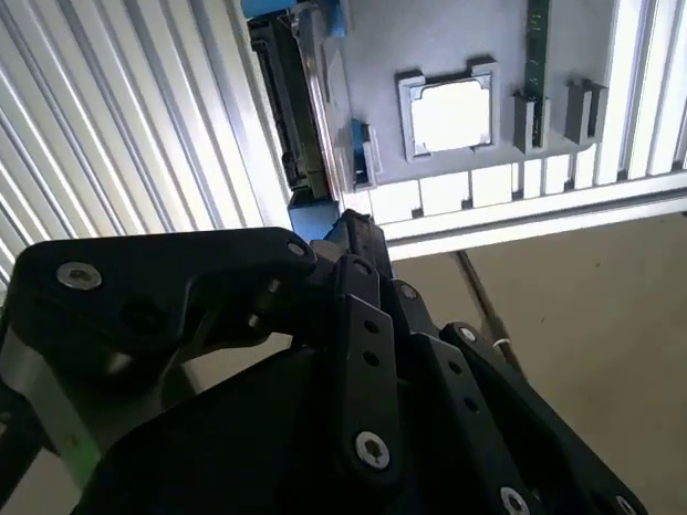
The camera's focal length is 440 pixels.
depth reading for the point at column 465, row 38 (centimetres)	27.3
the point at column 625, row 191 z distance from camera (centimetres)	33.9
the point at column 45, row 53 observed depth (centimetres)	28.6
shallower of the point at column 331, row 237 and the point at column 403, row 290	point at column 403, row 290
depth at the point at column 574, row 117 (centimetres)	28.8
